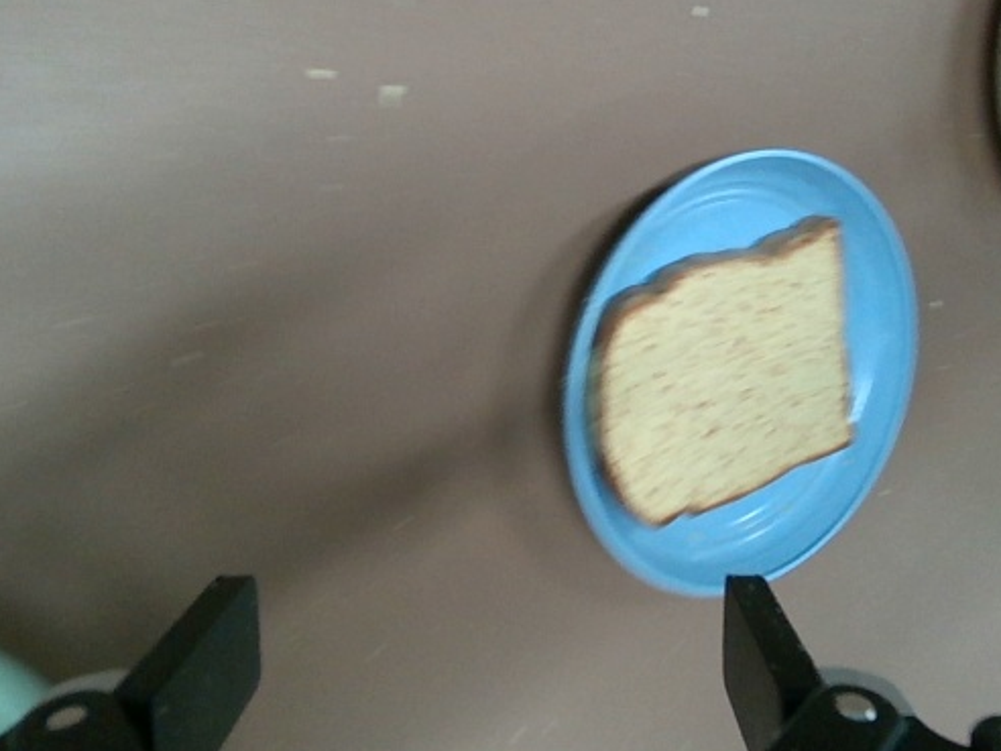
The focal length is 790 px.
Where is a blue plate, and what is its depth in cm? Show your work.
Pixel: (747, 194)
Edge pixels: (667, 589), (812, 155)
Size in the image = sqrt((812 - 667)^2 + (589 - 155)^2) = 458 px
Physical size: about 20.6 cm
Depth = focal length * physical size / size in the image = 790 * 20.6 / 458 = 35.5 cm
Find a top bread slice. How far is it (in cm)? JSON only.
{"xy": [721, 375], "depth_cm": 35.2}
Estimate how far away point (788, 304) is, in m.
0.368
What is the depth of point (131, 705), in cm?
11.2
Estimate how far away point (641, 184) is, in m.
0.339
